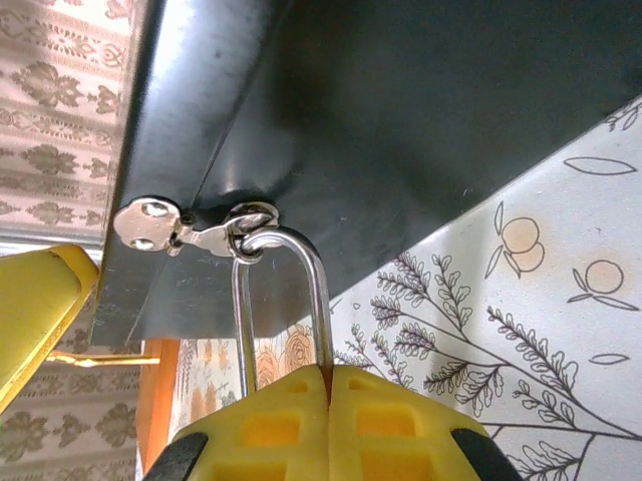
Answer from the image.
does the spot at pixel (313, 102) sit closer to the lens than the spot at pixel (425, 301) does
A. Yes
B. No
A.
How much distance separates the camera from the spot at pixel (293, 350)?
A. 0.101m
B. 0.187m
B.
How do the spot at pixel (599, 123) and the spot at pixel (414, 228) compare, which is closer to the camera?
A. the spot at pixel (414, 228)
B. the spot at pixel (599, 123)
B.
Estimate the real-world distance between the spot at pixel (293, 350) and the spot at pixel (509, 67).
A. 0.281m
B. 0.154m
B.
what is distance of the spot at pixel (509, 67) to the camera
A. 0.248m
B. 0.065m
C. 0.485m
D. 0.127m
B.
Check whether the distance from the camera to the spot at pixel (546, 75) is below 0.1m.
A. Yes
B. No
A.
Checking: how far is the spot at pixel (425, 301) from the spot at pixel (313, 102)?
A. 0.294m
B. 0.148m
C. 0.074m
C.
